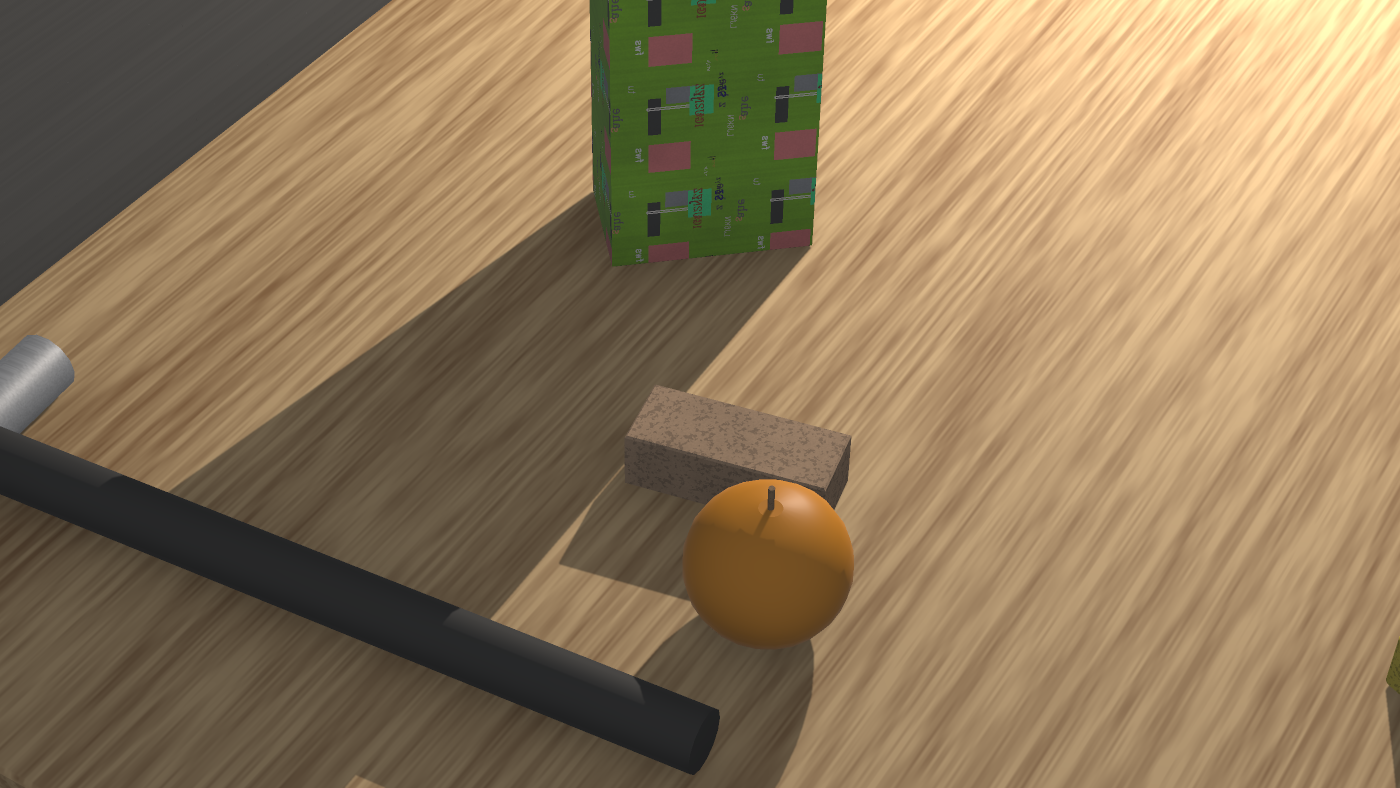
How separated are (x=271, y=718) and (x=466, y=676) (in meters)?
0.072

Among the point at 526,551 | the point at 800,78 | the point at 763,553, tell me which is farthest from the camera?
the point at 800,78

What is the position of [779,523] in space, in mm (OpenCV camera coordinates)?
(28, 46, 861)

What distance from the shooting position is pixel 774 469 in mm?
926

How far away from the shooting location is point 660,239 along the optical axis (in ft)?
3.440

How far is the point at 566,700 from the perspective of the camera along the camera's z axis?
2.783 feet

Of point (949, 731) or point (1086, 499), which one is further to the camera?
point (1086, 499)

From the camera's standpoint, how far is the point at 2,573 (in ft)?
3.003

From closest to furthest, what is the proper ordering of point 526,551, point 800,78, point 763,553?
point 763,553 < point 526,551 < point 800,78

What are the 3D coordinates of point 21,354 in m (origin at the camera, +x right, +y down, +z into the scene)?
(-0.272, -0.016, 0.967)

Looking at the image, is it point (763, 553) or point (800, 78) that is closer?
point (763, 553)

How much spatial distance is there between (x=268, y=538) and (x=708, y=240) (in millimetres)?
258

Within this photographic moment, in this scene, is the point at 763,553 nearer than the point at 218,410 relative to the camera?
Yes

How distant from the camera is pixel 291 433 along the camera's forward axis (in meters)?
0.974

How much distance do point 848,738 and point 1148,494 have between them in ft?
0.580

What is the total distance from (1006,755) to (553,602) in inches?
7.05

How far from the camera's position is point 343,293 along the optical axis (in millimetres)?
1039

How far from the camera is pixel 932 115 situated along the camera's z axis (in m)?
1.141

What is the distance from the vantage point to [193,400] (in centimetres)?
98.8

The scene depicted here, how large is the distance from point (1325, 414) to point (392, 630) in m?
0.395

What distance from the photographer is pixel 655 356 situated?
1.012 meters

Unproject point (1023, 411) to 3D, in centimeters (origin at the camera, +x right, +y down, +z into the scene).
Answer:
(13.3, 0.7, 99.1)

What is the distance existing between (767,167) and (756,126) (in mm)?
23
